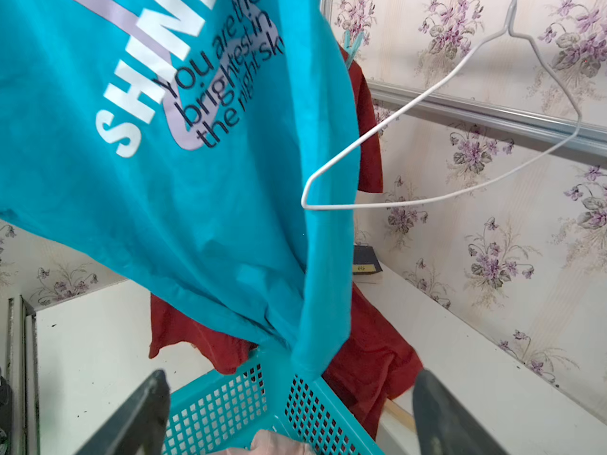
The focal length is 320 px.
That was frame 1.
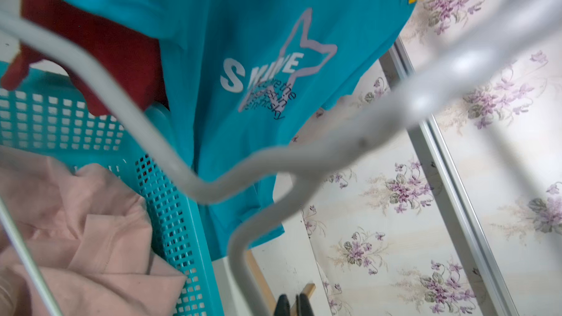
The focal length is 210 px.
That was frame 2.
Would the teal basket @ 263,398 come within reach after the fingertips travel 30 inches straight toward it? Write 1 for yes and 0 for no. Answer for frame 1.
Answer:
1
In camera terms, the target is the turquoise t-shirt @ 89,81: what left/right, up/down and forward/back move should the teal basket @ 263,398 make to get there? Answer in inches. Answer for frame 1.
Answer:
Left by 3 inches, up by 13 inches, back by 11 inches
